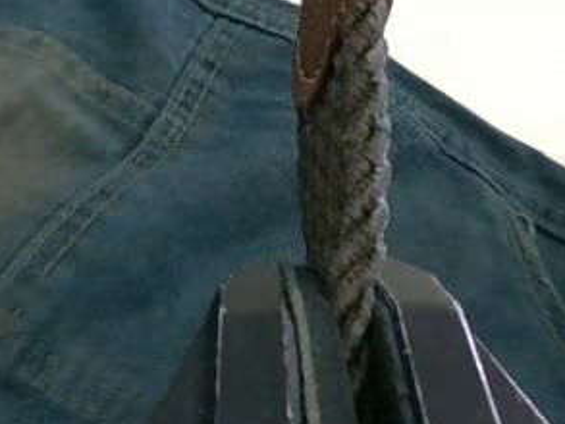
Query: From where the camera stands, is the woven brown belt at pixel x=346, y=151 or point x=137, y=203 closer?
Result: woven brown belt at pixel x=346, y=151
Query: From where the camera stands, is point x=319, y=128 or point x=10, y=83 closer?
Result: point x=319, y=128
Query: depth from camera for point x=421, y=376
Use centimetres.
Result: 6.6
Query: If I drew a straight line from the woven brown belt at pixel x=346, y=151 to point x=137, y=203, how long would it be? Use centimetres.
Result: 14.0
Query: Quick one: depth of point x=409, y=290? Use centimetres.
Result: 7.7
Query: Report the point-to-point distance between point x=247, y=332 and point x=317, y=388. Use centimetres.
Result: 0.9
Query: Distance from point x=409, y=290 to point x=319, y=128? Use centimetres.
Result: 2.5
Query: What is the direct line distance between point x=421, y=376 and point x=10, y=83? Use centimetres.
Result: 19.8
